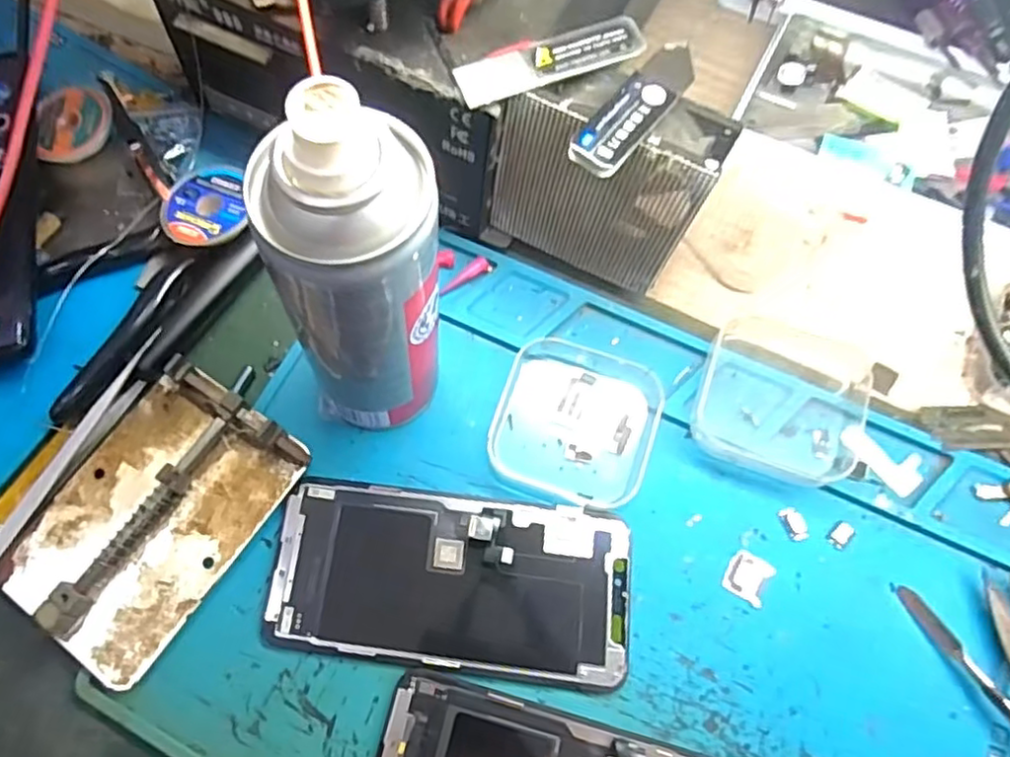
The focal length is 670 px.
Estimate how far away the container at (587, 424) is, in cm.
28.1
